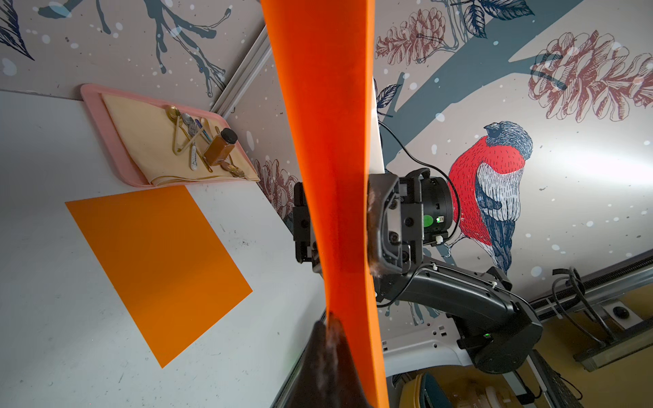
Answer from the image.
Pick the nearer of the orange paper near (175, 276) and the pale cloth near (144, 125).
orange paper
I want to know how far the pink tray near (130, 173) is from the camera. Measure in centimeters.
47.1
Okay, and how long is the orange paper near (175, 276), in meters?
0.291
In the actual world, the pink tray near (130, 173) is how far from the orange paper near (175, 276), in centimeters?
22.5
